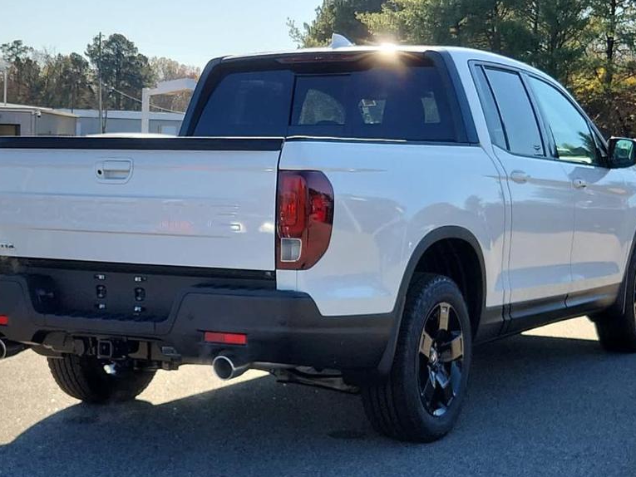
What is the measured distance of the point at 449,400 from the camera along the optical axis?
5165 millimetres

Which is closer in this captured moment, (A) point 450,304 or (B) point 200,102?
(A) point 450,304

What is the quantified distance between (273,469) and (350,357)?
66 centimetres

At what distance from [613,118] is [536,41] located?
10417 millimetres

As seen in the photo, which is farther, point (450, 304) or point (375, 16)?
point (375, 16)

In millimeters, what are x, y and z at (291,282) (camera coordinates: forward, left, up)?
(4227, 112, -183)

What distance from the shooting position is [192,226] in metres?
4.36

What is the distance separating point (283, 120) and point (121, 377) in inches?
72.0

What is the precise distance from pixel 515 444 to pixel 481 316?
0.79 metres

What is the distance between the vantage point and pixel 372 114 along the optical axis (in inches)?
233

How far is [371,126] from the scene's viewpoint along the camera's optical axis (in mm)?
5889

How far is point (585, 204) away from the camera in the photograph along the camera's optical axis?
21.7 ft

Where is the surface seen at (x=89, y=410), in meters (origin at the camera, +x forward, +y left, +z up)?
(5.63, 1.28, -0.97)

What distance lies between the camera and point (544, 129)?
6.49 m

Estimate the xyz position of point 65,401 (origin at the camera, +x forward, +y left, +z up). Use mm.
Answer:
(5820, 1464, -946)

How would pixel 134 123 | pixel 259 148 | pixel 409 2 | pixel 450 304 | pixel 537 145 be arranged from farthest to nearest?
pixel 134 123 → pixel 409 2 → pixel 537 145 → pixel 450 304 → pixel 259 148

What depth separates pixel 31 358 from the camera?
23.2ft

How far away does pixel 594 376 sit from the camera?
674 cm

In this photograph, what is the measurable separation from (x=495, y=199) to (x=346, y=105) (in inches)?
43.9

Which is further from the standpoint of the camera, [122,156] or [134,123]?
[134,123]

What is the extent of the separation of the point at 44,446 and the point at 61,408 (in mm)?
792

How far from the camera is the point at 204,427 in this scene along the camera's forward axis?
531cm

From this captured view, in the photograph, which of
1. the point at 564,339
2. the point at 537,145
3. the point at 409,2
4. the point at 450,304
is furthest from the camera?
the point at 409,2
